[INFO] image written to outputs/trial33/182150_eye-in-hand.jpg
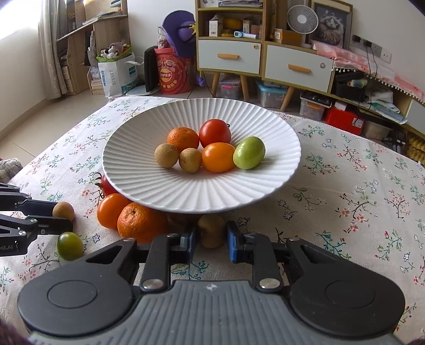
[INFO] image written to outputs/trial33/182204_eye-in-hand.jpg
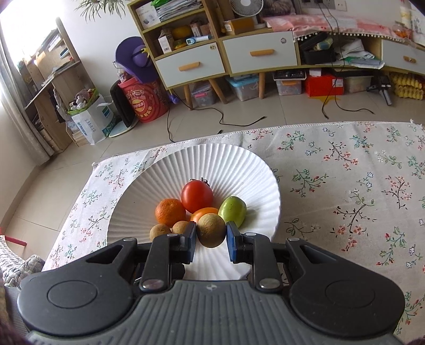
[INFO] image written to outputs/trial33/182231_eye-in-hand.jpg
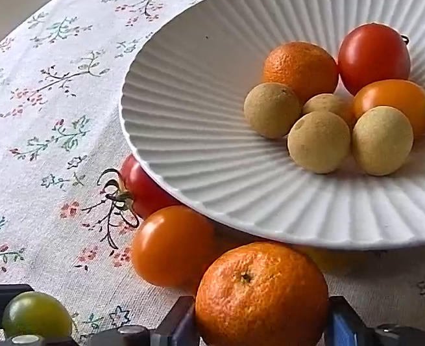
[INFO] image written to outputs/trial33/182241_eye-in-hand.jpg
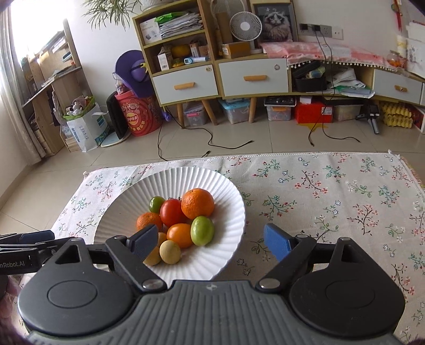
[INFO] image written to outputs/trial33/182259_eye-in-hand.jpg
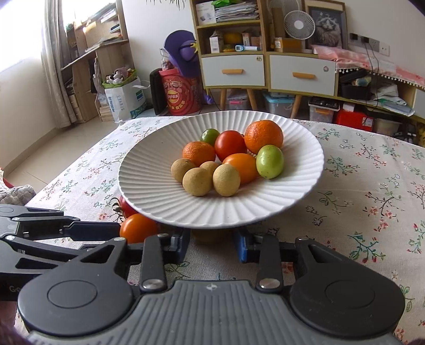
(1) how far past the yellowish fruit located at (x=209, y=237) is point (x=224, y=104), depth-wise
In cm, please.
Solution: 102.8 centimetres
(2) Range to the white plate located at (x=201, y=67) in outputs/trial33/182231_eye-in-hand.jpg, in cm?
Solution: 25.0 centimetres
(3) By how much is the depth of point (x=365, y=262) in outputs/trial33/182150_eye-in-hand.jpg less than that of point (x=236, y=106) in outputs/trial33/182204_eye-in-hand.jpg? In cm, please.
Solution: 94.4 centimetres
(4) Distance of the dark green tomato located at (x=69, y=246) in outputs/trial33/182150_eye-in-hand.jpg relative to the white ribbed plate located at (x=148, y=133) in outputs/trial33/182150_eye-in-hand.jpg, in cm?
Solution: 16.3 centimetres
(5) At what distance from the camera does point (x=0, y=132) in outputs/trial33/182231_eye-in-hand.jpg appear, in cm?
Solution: 29.8 centimetres
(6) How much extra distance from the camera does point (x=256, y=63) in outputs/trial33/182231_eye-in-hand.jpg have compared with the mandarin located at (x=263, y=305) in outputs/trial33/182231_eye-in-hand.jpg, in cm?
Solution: 13.9 centimetres
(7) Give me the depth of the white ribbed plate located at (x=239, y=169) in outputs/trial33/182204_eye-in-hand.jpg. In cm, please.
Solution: 23.8 centimetres
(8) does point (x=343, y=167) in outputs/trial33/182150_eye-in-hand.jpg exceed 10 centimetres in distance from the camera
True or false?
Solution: true
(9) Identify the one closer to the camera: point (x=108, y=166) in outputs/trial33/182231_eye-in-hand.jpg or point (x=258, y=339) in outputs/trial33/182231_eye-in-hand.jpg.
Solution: point (x=258, y=339) in outputs/trial33/182231_eye-in-hand.jpg
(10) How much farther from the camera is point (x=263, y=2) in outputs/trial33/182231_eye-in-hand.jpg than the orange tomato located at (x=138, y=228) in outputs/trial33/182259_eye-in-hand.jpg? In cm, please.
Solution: 12.3 centimetres
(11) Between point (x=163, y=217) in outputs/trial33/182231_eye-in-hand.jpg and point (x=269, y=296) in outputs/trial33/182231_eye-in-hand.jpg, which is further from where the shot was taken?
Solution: point (x=163, y=217) in outputs/trial33/182231_eye-in-hand.jpg
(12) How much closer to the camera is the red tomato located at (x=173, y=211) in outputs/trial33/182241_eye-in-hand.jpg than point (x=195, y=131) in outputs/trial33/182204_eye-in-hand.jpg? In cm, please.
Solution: 77.2 centimetres
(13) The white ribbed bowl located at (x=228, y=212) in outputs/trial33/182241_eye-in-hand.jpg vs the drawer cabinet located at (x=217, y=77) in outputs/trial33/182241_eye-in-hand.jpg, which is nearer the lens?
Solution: the white ribbed bowl
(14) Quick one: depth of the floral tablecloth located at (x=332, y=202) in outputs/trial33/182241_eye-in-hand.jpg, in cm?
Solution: 25.0 centimetres
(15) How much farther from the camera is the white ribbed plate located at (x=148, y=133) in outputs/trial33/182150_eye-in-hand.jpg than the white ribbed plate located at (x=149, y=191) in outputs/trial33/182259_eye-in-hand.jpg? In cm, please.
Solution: 6.6 centimetres
